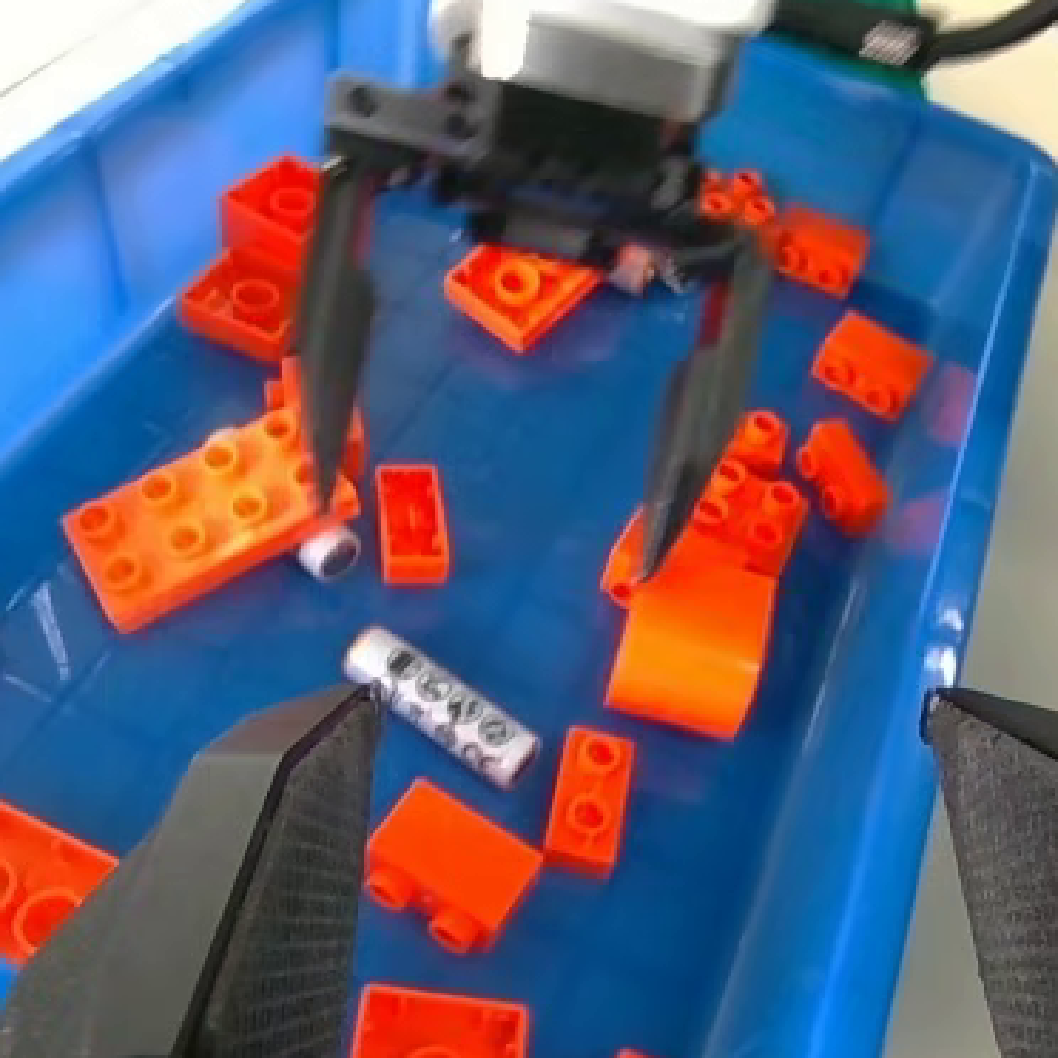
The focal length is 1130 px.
The straight-line distance between the battery at x=422, y=692 and the orange brick at x=214, y=513 is 6 centimetres.
Along the camera's viewing axis, the orange brick at x=214, y=513 is 25 centimetres out.
End to end, the orange brick at x=214, y=513 spans about 5 centimetres.
